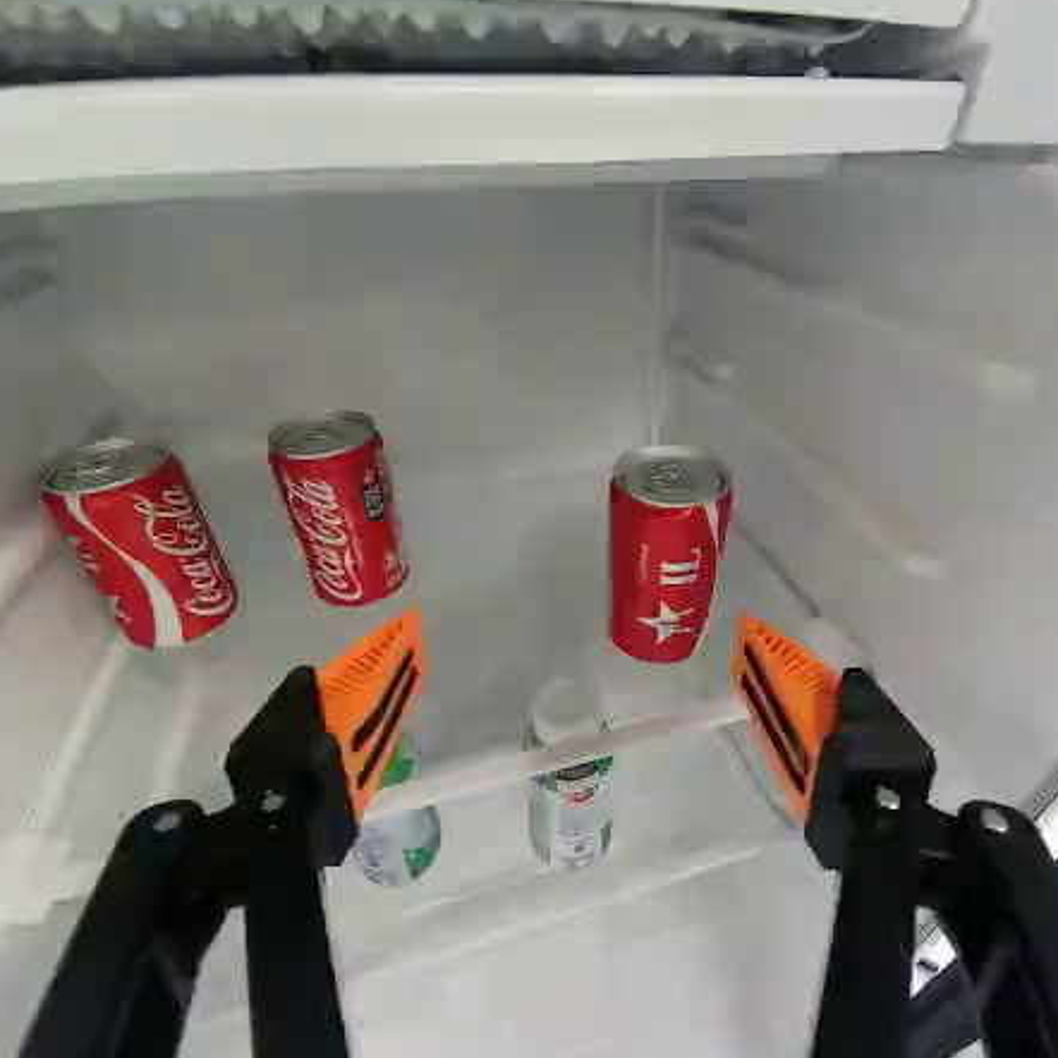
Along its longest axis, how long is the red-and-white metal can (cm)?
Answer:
I'd put the red-and-white metal can at 11.2 cm.
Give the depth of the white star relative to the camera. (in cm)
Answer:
Approximately 28.4 cm.
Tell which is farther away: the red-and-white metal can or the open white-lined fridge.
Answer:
The open white-lined fridge sits farther back.
